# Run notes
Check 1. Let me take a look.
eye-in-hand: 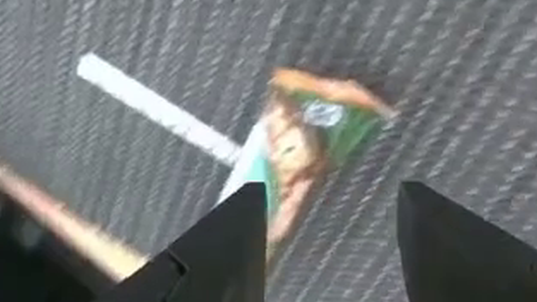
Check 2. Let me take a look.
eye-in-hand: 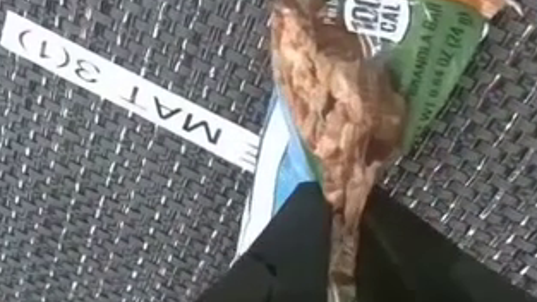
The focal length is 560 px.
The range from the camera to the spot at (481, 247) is 12.6 centimetres.
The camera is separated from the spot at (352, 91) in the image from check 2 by 9.1 centimetres.
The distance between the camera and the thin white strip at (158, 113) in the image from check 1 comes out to 23.2 centimetres.
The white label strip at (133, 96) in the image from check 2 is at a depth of 12.7 centimetres.
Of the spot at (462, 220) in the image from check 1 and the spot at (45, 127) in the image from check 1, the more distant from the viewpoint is the spot at (45, 127) in the image from check 1.
